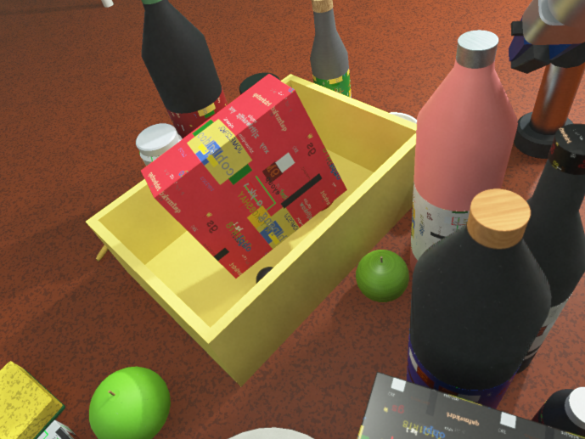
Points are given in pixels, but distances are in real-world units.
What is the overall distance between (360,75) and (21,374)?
2.465ft

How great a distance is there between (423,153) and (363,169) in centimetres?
29.9

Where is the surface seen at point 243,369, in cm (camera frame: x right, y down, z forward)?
(-5.6, 17.1, 50.3)

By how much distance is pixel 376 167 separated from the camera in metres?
0.69

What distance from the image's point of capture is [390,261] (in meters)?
0.52

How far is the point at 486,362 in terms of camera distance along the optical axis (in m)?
0.28

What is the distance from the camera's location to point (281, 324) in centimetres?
52.0

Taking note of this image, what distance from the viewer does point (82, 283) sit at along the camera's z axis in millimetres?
664

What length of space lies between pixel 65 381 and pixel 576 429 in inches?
22.06

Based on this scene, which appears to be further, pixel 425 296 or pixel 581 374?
pixel 581 374

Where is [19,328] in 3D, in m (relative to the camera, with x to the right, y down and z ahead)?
(-0.383, 0.153, 0.631)

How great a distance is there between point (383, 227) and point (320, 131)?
0.22 m

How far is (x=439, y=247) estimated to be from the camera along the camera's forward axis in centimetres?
28.7

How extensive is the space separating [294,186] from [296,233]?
13.2cm

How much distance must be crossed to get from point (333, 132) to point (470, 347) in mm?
492

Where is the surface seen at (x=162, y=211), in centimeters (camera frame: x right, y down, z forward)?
(-18.6, -1.1, 63.9)

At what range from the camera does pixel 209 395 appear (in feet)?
1.70

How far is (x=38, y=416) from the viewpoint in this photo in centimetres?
51.2

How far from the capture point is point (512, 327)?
0.857ft
